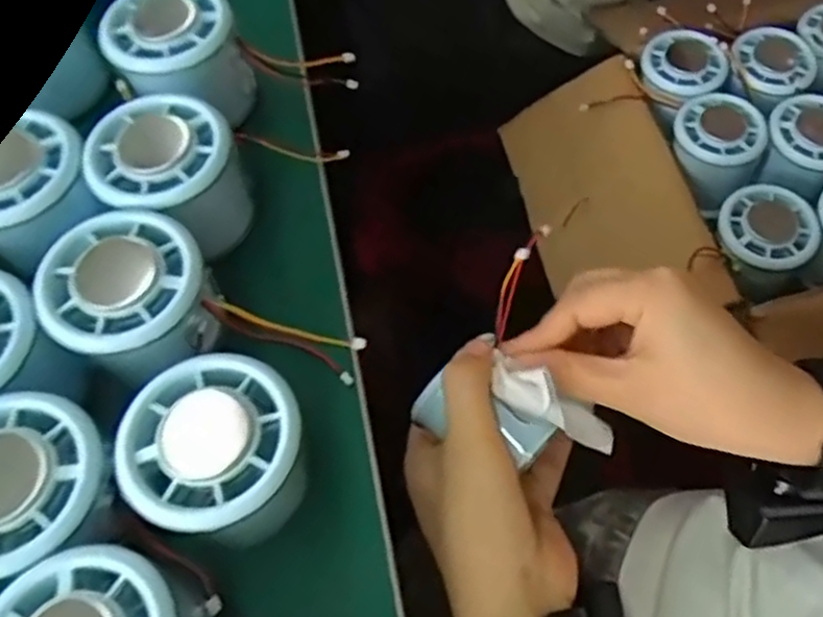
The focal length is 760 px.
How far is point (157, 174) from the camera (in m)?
0.31
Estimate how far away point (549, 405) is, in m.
0.34
